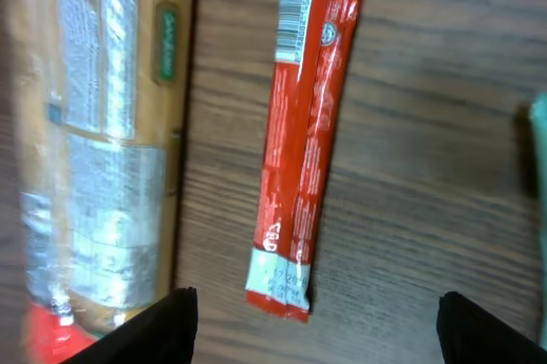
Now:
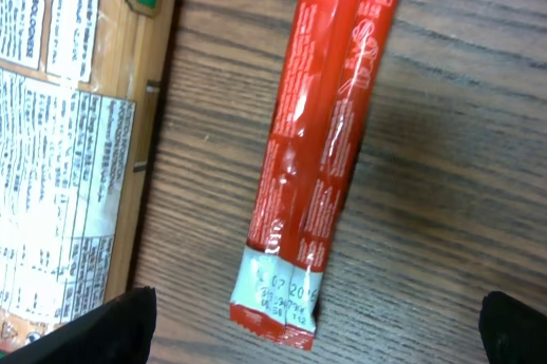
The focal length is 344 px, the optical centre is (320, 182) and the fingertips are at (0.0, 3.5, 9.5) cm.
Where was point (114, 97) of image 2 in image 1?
[150, 147]
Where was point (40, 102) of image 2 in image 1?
[101, 156]
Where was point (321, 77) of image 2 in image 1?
[295, 122]
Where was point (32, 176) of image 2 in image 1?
[98, 206]
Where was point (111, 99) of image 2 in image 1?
[148, 149]
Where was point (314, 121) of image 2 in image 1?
[292, 154]
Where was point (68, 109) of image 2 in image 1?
[120, 158]
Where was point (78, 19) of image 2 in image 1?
[124, 99]
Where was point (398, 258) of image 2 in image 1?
[367, 251]
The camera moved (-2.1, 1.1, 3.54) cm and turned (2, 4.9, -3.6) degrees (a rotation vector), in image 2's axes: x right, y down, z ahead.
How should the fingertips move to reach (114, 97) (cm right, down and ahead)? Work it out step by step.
Match in image 1: (150, 147)
Lens distortion: small
Corrected for the turn = (150, 147) rotated by (-2, -4.9, 3.6) degrees = (115, 146)
Disparity in y = 146 − 97 = 49 px
Pixels from centre = 146 − 182 = -36 px
Depth = (focal length × move down − pixels from centre × move ahead) / disparity = (344 × 1.1 − (-36) × 3.54) / 49 = (378.4 − (-127.44)) / 49 = 505.84 / 49 = 10.3 cm
Right of the camera = (x − centre x) × depth / focal length = (114 − 320) × 10.3 / 344 = -6.2 cm
Down from the camera = (y − centre y) × depth / focal length = (97 − 182) × 10.3 / 344 = -2.5 cm
Offset = (right, down, depth) − fingertips = (-6.2, -2.5, 10.3) − (0.0, 3.5, 9.5) = (-6.2, -6.0, 0.8) cm
Would the fingertips close on that exact spot? no
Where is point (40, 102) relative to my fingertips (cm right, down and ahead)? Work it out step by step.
Match in image 1: (101, 156)
Lens distortion: small
Corrected for the turn = (101, 156) rotated by (-2, -4.9, 3.6) degrees = (60, 151)
Disparity in y = 151 − 102 = 49 px
Pixels from centre = 151 − 182 = -31 px
Depth = (focal length × move down − pixels from centre × move ahead) / disparity = (344 × 1.1 − (-31) × 3.54) / 49 = (378.4 − (-109.74)) / 49 = 488.14 / 49 = 10.0 cm
Right of the camera = (x − centre x) × depth / focal length = (40 − 320) × 10.0 / 344 = -8.1 cm
Down from the camera = (y − centre y) × depth / focal length = (102 − 182) × 10.0 / 344 = -2.3 cm
Offset = (right, down, depth) − fingertips = (-8.1, -2.3, 10.0) − (0.0, 3.5, 9.5) = (-8.1, -5.8, 0.5) cm
Would the fingertips close on that exact spot? no
